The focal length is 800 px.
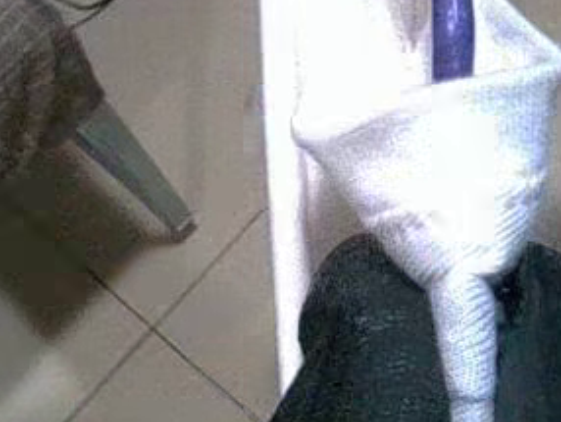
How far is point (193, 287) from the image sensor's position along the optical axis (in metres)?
0.970

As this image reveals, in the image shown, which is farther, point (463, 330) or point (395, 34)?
point (395, 34)

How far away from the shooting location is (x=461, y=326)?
0.067 metres

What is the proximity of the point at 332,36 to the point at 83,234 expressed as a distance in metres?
0.949

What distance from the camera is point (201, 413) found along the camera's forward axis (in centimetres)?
90.5

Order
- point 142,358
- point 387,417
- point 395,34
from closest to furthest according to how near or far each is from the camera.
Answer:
point 387,417, point 395,34, point 142,358

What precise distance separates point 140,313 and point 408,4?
0.887m

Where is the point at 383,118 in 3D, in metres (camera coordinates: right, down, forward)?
(0.009, -0.008, 0.069)

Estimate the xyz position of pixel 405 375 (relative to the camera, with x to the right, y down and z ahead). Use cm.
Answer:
(1.0, 1.3, 6.4)

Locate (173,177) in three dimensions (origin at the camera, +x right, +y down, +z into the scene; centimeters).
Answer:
(-13.4, -4.1, 103.9)

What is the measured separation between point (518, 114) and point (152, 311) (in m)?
0.923

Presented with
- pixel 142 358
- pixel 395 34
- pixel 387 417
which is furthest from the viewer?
pixel 142 358

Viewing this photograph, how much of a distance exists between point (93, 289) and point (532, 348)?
0.964 meters

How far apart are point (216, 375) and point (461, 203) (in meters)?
0.877

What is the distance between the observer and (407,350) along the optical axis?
0.215ft

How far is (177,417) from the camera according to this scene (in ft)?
2.982

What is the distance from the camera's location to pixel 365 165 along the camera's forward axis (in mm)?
72

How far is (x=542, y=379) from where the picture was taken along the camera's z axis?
0.061 m

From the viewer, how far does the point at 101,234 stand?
102.0cm

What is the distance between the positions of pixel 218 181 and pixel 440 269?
96.2cm

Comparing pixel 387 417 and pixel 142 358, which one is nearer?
pixel 387 417

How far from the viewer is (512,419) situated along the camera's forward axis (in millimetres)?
60
